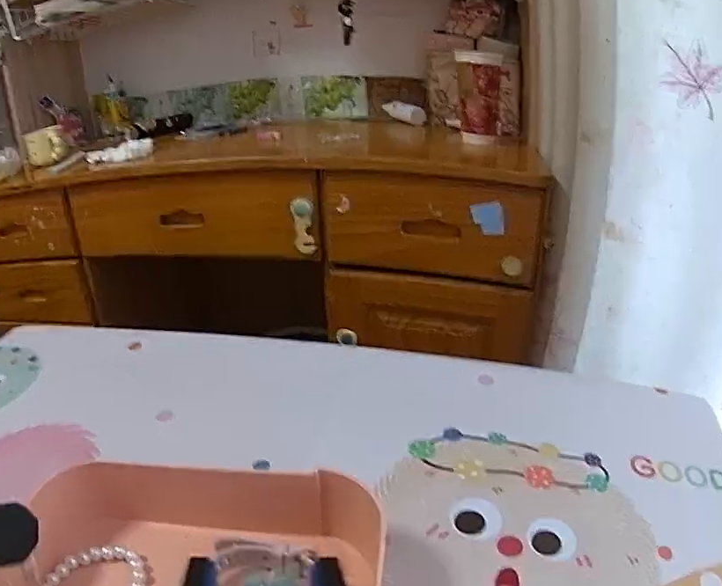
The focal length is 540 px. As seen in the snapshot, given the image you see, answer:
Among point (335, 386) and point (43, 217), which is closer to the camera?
point (335, 386)

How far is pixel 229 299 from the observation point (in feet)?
4.307

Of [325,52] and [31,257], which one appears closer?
[31,257]

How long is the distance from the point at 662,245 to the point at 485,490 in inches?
11.01

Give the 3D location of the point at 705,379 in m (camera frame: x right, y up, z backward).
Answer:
(0.306, -0.052, -0.401)

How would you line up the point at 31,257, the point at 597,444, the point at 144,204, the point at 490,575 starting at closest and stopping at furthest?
the point at 490,575, the point at 597,444, the point at 144,204, the point at 31,257

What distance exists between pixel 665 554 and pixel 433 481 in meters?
0.149

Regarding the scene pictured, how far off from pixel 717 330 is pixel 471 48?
0.888 metres

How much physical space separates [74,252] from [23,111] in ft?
1.683

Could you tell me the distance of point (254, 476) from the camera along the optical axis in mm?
240

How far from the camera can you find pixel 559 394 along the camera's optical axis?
38.2 cm

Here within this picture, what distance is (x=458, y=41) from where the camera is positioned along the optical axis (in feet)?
3.538

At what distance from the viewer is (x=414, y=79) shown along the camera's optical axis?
1.219m

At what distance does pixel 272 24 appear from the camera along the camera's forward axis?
1.227m

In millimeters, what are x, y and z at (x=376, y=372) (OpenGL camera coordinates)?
(12, -59, -402)

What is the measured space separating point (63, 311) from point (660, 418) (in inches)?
43.15

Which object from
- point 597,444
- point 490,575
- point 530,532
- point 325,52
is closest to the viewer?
point 490,575

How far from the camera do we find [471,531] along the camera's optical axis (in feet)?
0.870

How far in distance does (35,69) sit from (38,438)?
4.089ft

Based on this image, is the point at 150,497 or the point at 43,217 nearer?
the point at 150,497

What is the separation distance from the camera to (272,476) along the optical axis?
9.44 inches

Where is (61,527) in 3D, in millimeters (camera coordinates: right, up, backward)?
(-156, -118, -230)

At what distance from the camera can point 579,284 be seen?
1.831ft
